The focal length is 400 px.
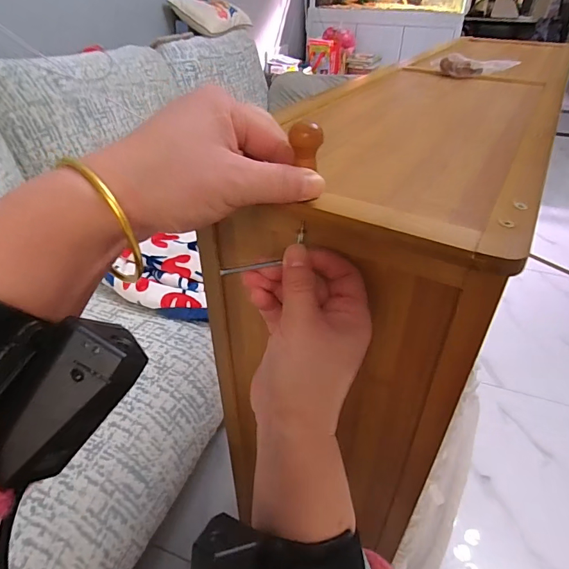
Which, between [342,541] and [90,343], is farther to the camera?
[342,541]

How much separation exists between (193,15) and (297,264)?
188.5 centimetres

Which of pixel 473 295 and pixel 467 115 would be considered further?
pixel 467 115

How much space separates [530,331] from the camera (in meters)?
1.49

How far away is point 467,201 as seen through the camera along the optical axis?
0.23 metres

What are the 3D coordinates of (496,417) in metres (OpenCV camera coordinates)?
(0.698, 0.436, 1.327)

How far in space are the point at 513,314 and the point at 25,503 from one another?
181.9 cm

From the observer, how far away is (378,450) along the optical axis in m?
0.36

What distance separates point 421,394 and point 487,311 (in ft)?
0.30

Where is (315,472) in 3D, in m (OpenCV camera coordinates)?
(0.017, 0.102, 0.221)

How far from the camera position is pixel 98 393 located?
15.8 centimetres

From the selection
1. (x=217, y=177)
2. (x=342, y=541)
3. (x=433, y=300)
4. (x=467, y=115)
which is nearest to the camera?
(x=217, y=177)

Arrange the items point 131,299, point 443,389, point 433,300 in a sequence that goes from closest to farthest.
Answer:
1. point 433,300
2. point 443,389
3. point 131,299

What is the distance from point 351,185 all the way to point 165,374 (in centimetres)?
66.4

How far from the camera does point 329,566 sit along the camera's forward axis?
0.698 feet

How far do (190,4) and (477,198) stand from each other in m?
1.97

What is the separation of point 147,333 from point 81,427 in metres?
0.75

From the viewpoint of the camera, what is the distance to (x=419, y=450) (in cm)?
32.5

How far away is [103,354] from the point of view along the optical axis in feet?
0.51

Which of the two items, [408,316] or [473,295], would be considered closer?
[473,295]

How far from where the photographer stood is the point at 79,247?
167 millimetres

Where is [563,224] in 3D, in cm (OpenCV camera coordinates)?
(140.3, -30.3, 202.4)

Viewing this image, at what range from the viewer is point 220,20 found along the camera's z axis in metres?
1.77
